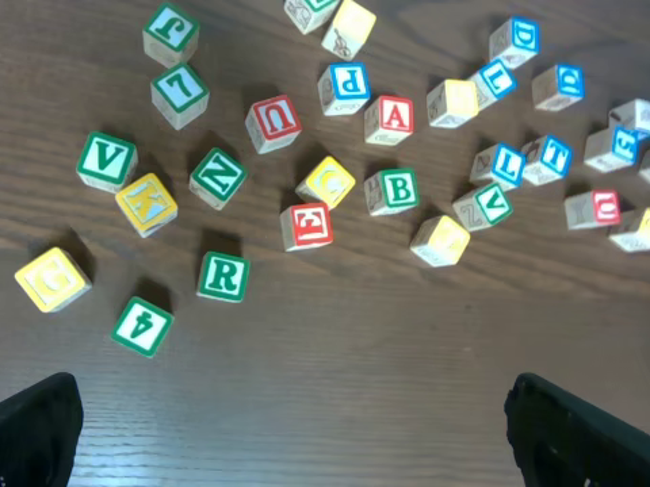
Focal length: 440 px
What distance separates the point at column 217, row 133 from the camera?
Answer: About 33.5 centimeters.
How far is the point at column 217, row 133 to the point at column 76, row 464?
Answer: About 25.2 centimeters.
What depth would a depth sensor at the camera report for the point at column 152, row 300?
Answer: About 30.3 centimeters.
